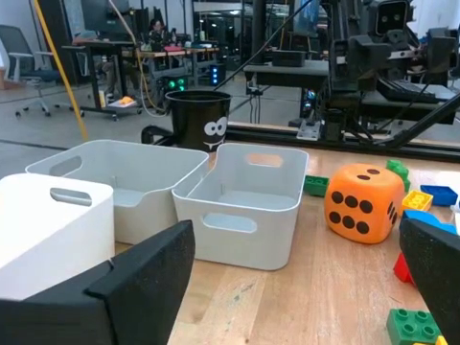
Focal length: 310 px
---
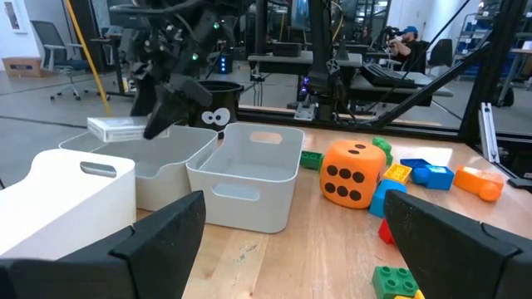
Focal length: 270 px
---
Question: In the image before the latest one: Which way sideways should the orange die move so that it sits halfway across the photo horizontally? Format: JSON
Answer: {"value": "left"}

